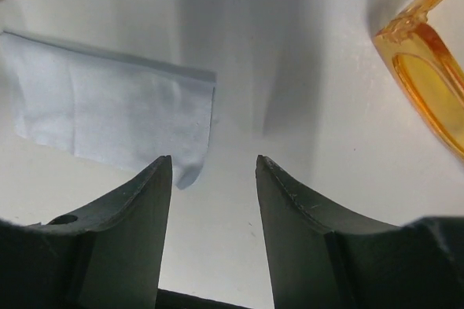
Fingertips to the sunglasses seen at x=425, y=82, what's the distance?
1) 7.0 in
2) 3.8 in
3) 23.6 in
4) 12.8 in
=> 2) 3.8 in
